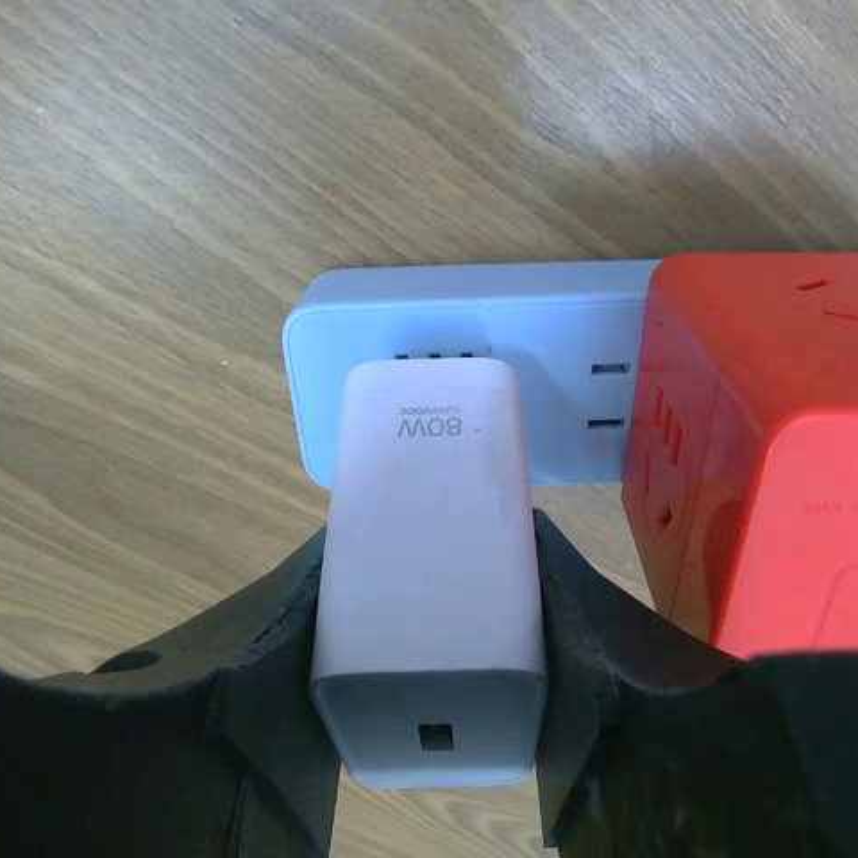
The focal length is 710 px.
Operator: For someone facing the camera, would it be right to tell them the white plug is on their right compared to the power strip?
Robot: Yes.
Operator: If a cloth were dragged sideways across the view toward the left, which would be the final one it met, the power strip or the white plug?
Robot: The white plug.
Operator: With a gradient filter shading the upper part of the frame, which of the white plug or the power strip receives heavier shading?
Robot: The power strip.
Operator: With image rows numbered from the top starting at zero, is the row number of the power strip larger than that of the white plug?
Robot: No.
